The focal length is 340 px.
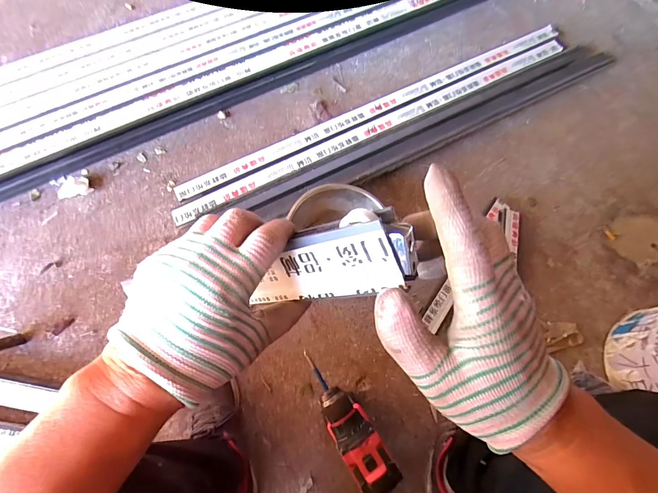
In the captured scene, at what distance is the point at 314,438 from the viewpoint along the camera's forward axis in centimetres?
67.2

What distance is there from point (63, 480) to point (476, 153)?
0.953 m

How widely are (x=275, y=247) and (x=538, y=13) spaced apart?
49.05 inches

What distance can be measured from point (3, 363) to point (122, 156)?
0.508m

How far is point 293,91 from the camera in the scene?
94.3 cm

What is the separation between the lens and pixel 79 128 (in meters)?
0.792

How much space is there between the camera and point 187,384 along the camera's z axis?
0.215 meters

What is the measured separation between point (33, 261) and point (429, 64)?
1.116 metres

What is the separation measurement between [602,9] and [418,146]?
2.759ft

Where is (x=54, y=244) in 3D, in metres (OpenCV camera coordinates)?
(-0.619, -0.005, 0.770)

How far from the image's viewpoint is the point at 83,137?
77.9cm

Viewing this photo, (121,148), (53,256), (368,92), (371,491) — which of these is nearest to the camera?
(371,491)

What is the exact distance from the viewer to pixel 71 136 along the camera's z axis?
781mm

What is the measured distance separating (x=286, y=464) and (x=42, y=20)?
1336 millimetres

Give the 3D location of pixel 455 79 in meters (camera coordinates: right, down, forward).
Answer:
(0.340, -0.450, 0.922)

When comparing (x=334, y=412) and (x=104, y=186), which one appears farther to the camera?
(x=104, y=186)

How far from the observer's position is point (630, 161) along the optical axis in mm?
875

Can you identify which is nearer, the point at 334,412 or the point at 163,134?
the point at 334,412

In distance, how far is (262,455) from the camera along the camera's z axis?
0.657m

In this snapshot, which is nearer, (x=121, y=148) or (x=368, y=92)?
(x=121, y=148)

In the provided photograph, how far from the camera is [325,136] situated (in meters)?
0.860

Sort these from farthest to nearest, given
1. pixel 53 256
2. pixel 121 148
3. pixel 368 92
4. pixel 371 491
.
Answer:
pixel 368 92
pixel 121 148
pixel 53 256
pixel 371 491

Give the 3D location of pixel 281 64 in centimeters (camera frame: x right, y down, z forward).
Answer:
(-12.2, -47.3, 88.7)
